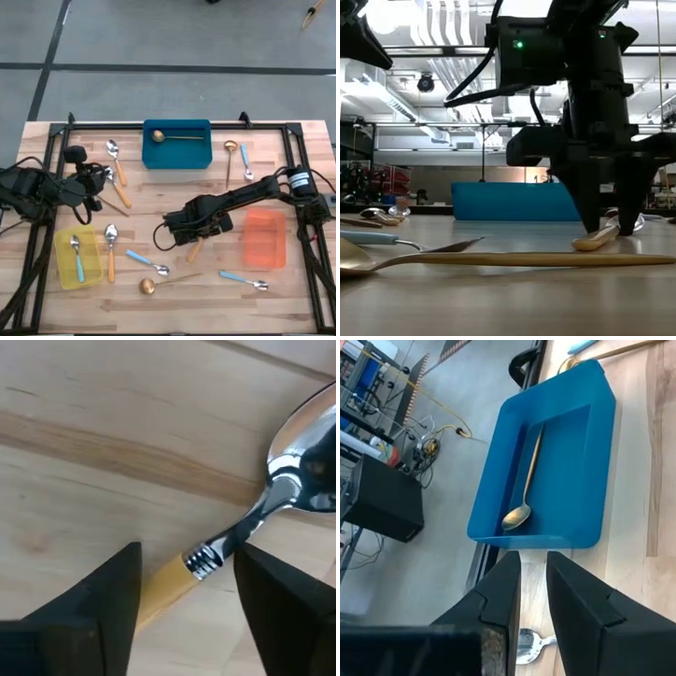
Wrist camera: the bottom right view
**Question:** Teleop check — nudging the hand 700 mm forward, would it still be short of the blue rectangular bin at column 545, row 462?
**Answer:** No.

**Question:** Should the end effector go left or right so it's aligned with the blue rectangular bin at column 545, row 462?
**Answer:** Right.

